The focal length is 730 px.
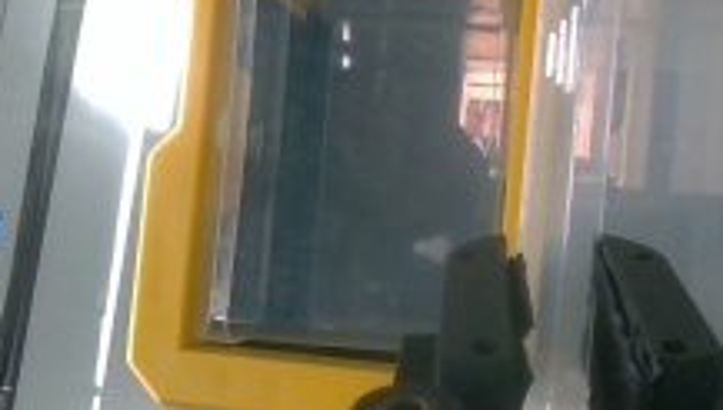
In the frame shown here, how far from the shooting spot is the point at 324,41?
0.22 metres

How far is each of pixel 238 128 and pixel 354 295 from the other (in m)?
0.06

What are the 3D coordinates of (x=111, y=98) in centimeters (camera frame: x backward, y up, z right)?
(-280.6, 37.6, -87.6)

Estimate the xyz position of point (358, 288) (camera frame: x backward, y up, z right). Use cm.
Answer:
(-20.6, -2.4, 0.0)

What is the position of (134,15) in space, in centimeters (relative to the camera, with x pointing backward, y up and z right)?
(-288.7, 69.4, -81.4)

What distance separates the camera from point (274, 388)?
193 millimetres

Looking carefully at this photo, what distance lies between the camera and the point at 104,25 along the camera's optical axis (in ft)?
9.52

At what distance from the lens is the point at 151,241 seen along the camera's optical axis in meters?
0.21

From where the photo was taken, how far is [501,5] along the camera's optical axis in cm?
20.3

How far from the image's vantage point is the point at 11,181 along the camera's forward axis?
2906 mm

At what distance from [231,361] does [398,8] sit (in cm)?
10.9

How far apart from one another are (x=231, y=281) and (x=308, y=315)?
2.3 cm

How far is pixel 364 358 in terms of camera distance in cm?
19.4

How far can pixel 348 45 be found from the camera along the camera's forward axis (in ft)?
0.71

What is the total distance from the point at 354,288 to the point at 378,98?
55 mm

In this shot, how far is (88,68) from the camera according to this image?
2863 mm
